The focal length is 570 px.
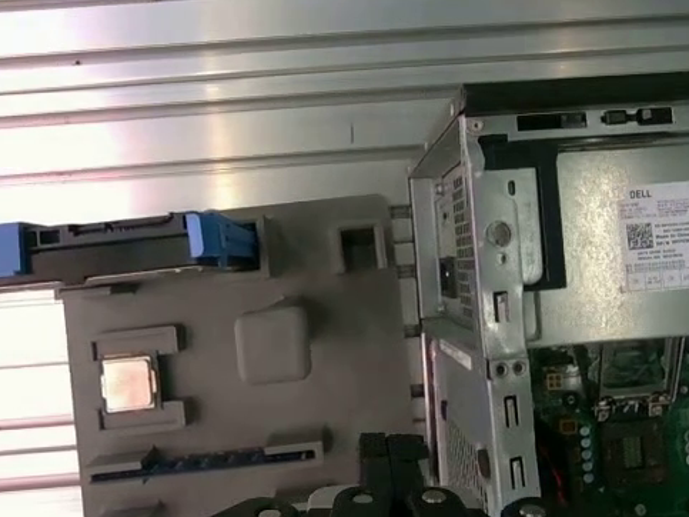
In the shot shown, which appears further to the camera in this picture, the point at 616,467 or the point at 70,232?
the point at 616,467

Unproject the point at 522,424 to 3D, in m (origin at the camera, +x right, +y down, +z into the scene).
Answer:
(0.065, 0.061, 0.207)

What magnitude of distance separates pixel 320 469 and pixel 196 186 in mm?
203

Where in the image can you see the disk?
(97, 250)

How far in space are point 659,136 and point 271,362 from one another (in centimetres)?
17.7

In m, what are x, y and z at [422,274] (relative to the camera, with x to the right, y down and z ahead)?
(0.051, 0.011, 0.369)

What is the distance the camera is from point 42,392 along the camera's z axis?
0.376 meters

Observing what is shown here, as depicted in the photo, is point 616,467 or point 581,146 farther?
point 616,467

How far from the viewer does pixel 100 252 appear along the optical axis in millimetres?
223

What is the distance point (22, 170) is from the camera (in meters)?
0.379

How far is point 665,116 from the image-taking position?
21.2 cm

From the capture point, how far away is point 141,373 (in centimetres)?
35.6

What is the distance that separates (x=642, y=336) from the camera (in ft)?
0.726

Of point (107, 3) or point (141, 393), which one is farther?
point (107, 3)

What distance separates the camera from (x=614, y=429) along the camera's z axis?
359 mm

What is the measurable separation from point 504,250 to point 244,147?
0.739ft

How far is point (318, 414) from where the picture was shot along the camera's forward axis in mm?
370
